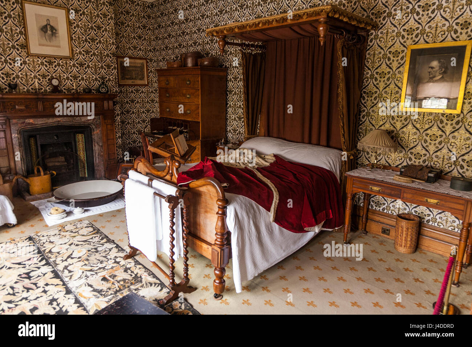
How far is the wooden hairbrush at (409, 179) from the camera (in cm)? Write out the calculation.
Edges: (393, 176), (425, 182)
Real size across the line of sight ≈ 33.5 cm
Apparent size = √((425 − 393)² + (182 − 176)²) = 33 px
Focal length ≈ 320 px
Depth = focal length × real size ÷ apparent size = 320 × 33.5 ÷ 33 = 324.8 cm
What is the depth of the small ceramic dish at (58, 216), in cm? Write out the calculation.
Edges: (48, 216), (67, 214)
Real size across the line of sight ≈ 26.3 cm
Apparent size = √((67 − 48)² + (216 − 214)²) = 19 px
Depth = focal length × real size ÷ apparent size = 320 × 26.3 ÷ 19 = 442.9 cm
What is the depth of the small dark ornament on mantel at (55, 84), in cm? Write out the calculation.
Edges: (54, 77), (55, 92)
Real size across the line of sight ≈ 27.4 cm
Apparent size = √((55 − 54)² + (92 − 77)²) = 15 px
Depth = focal length × real size ÷ apparent size = 320 × 27.4 ÷ 15 = 584.5 cm
